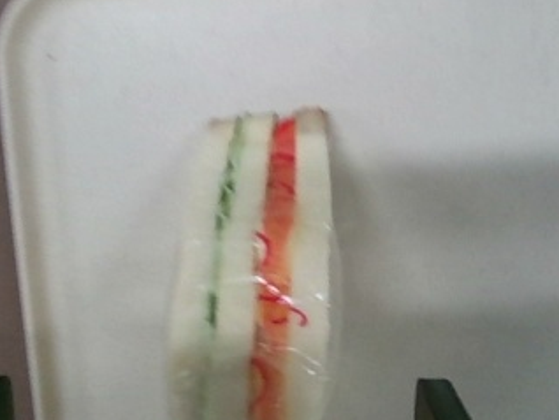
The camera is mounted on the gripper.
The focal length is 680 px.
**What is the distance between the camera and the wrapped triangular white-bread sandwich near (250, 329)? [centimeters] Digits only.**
19.6

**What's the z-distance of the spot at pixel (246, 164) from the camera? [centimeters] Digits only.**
23.7

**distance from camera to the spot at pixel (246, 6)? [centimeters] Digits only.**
25.8

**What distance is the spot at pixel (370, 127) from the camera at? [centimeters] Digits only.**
26.3

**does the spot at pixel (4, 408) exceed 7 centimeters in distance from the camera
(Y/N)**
Y

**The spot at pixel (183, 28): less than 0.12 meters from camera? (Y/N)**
N

